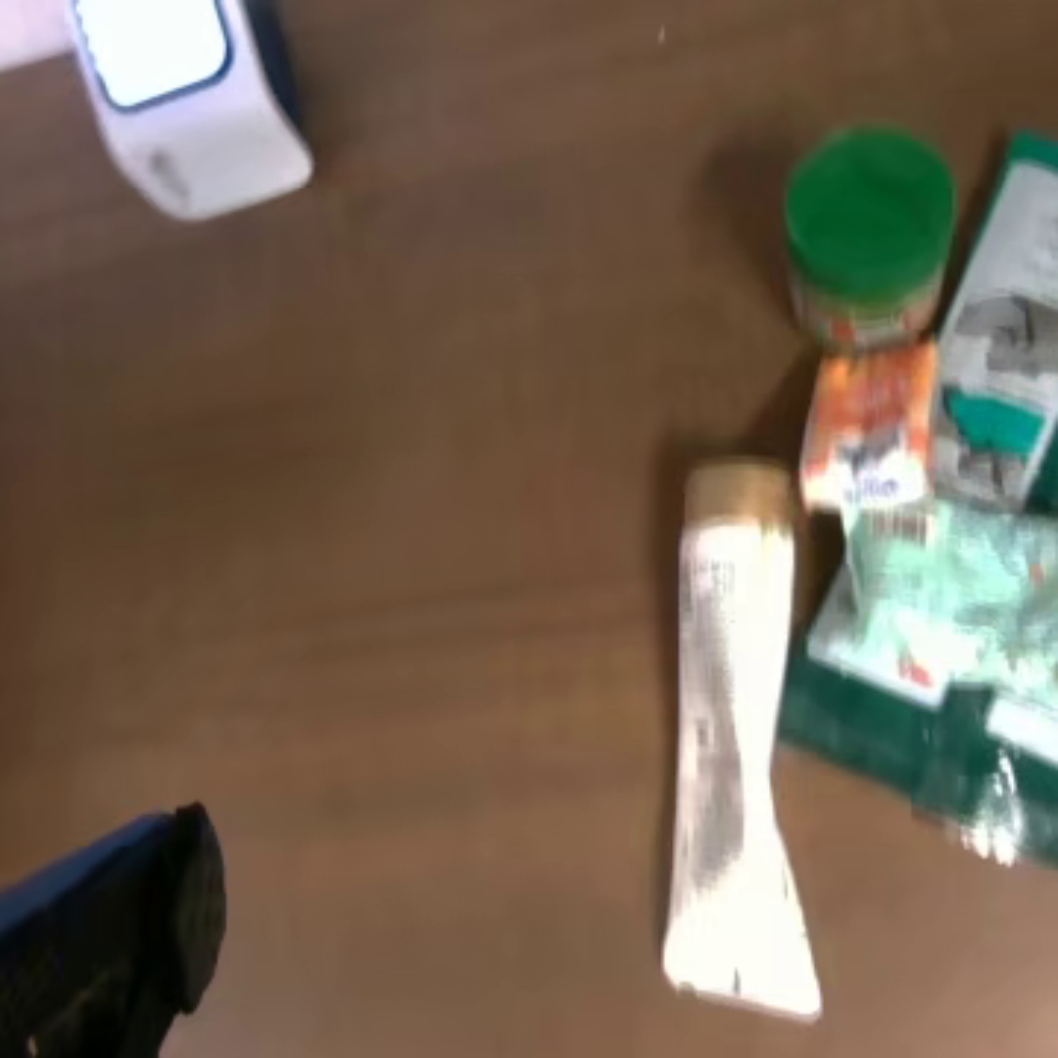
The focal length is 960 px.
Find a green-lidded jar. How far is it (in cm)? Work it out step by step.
Location: (868, 189)
Opposite edges: (869, 127), (869, 345)
Apparent size = 345 − 127 = 218 px
Physical size ≈ 8.8 cm
Distance = focal length × physical size / apparent size = 960 × 8.8 / 218 = 38.8 cm
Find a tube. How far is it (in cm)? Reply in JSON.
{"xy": [739, 956], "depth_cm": 39.4}
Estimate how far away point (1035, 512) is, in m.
0.41
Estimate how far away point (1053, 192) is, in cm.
43.3
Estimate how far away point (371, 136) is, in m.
0.53
